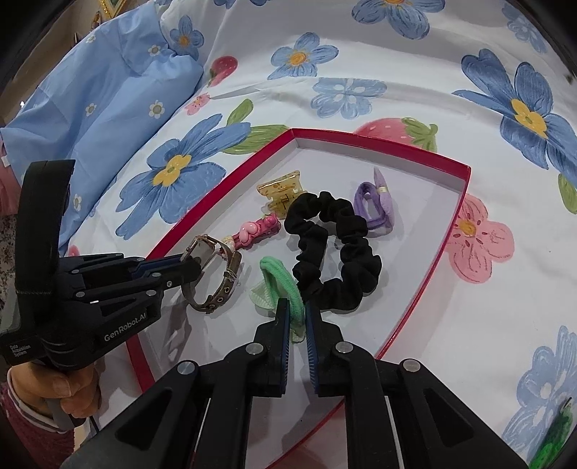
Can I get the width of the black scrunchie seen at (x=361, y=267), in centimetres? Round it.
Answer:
It measures about 5 centimetres.
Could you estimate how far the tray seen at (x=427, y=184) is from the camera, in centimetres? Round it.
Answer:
It's about 16 centimetres away.
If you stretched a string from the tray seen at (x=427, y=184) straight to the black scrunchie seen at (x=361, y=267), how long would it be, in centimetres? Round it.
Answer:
They're about 11 centimetres apart.
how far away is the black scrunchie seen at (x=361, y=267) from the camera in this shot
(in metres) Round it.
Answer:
The black scrunchie seen at (x=361, y=267) sits about 0.13 metres away.
